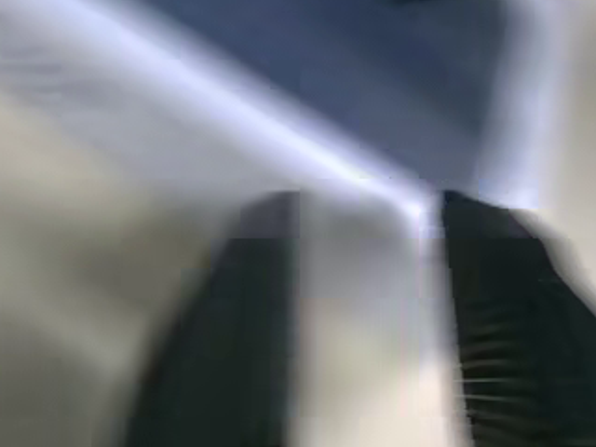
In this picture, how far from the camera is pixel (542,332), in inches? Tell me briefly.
The camera is separated from pixel (542,332) by 2.8 inches.
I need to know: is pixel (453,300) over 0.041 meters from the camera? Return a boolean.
true
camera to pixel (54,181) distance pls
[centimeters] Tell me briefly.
The z-distance from the camera to pixel (54,181) is 11.7 centimeters.
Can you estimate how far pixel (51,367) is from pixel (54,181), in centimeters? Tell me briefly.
The straight-line distance between pixel (54,181) and pixel (51,367) is 2.9 centimeters.
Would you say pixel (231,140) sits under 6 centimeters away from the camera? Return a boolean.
false
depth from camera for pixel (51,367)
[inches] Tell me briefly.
Pixel (51,367) appears at a camera distance of 4.1 inches.
